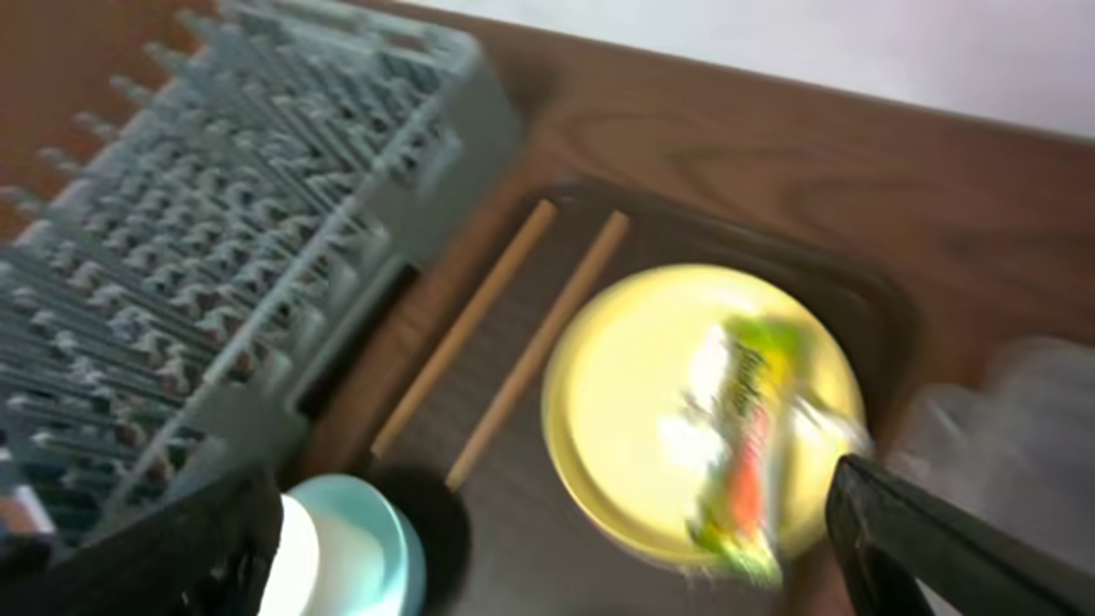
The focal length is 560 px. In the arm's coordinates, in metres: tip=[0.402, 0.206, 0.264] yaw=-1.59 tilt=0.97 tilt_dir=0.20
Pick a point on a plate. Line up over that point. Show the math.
Plate: at (618, 382)
Spot straight below the gripper: (685, 581)
Error right in the image: about -0.029 m
Error up in the image: about 0.122 m
Image right, in the arm's axes = (cos(yaw), sin(yaw)) = (cos(-1.59), sin(-1.59)) = (-0.019, -1.000)
Image up, in the arm's axes = (-sin(yaw), cos(yaw)) = (1.000, -0.019)
Move = error right * image right + error up * image up = -0.029 * (-0.019, -1.000) + 0.122 * (1.000, -0.019) = (0.123, 0.027) m
Target = tip + move = (0.402, 0.206) + (0.123, 0.027) = (0.525, 0.233) m
Length of the move = sqrt(0.123^2 + 0.027^2) = 0.126 m
Lined up to begin with (within 0.02 m)? 0.126 >= 0.02, so no
